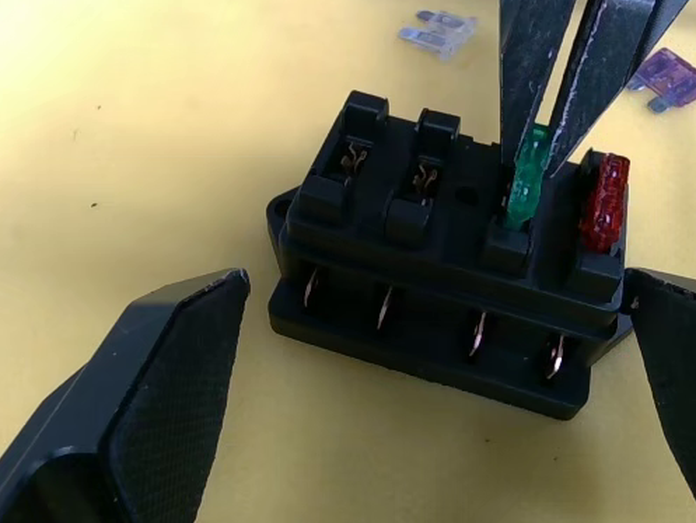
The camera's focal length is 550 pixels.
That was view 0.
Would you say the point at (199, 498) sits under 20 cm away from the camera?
Yes
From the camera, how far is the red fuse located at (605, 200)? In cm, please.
Around 9.2 cm.
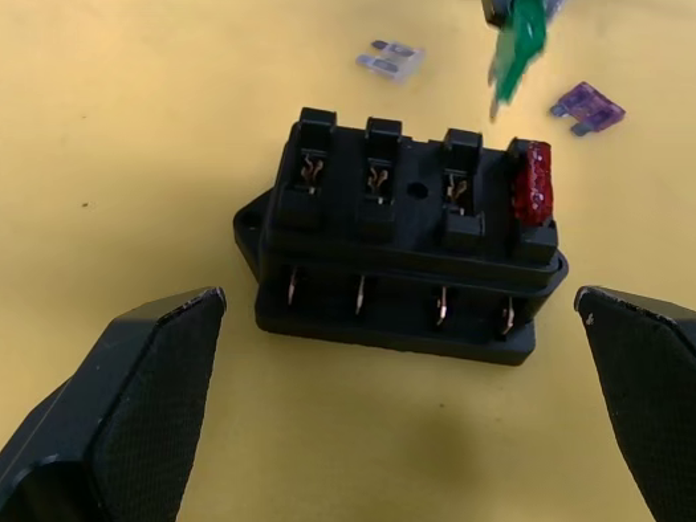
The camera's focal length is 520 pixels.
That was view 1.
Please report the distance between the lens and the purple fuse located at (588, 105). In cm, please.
It's 17.7 cm away.
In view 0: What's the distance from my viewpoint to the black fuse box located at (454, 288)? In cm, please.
Depth: 10.0 cm.
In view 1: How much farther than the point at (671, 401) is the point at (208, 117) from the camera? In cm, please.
Close to 8.7 cm.
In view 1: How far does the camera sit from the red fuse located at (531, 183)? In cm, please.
About 11.4 cm.
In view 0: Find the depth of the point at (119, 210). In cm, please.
Depth: 13.6 cm.
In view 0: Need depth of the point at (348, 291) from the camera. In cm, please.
Estimated at 11.2 cm.
